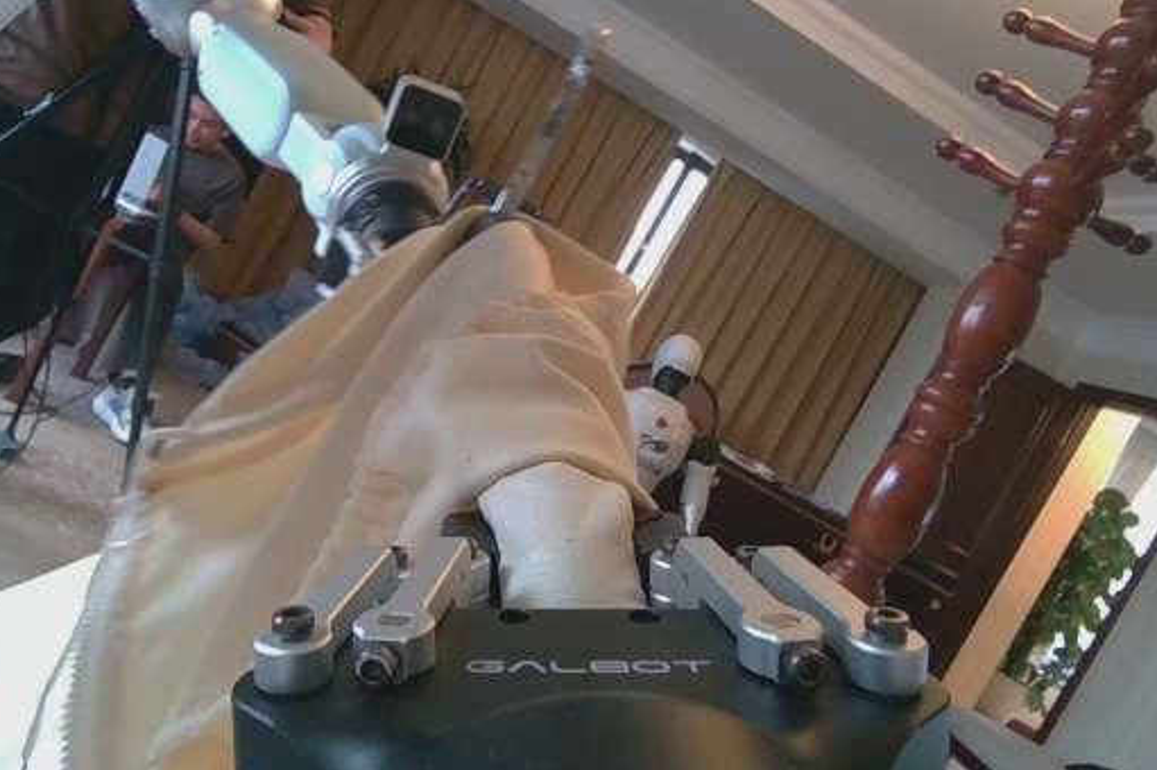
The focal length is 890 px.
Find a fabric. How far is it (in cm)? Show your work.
Location: (793, 311)
Edges: (664, 267), (869, 387)
Size in the image = √((869 - 664)² + (387 - 267)²) = 238 px
Real size ≈ 153.7 cm
Distance from the camera = focal length · real size / size in the image = 890 · 153.7 / 238 = 574.8 cm
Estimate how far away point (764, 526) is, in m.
3.37
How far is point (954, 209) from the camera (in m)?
4.67
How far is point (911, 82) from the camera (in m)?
3.79
